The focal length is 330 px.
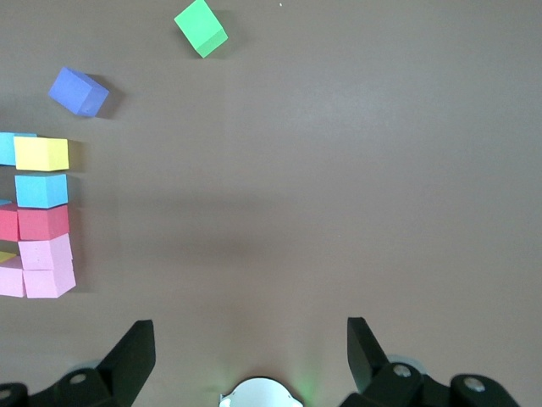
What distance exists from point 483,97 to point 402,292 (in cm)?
41.3

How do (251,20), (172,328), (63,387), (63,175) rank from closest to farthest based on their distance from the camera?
(63,387), (251,20), (63,175), (172,328)

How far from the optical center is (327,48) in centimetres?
60.8

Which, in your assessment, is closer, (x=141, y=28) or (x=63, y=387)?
(x=63, y=387)

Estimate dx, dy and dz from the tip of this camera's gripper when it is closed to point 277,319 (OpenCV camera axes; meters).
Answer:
(0.020, 0.189, 0.549)

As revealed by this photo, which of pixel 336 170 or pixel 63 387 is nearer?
pixel 63 387

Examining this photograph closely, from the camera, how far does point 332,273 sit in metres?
0.689

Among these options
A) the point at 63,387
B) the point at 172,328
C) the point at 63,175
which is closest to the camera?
the point at 63,387

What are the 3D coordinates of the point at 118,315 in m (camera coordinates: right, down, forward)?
(-0.346, 0.248, 0.727)

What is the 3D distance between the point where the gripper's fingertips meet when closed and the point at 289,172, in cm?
50.6

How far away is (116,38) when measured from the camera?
24.32 inches

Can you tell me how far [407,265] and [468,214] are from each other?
6.25 inches

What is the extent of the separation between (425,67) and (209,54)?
0.406m

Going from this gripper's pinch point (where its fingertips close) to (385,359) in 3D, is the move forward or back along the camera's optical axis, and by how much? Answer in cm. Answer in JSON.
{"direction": "back", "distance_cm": 5.1}

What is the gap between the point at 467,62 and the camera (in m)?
0.602

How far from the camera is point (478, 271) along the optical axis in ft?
2.217

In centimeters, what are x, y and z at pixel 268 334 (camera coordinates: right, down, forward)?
(-0.9, 28.5, 72.1)

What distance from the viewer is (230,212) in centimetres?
67.2

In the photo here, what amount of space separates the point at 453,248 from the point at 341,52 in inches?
17.76

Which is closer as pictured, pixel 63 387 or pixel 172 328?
pixel 63 387

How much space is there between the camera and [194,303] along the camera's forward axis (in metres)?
0.714

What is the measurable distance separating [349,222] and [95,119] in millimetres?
550

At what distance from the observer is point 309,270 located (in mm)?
690

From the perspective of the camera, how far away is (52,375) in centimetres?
76.4

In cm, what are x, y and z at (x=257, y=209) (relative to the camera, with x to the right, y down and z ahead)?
(-3.1, 0.8, 66.9)

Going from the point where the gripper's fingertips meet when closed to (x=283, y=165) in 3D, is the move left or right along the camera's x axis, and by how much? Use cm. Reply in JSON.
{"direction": "right", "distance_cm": 3.1}

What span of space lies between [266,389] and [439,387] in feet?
2.286
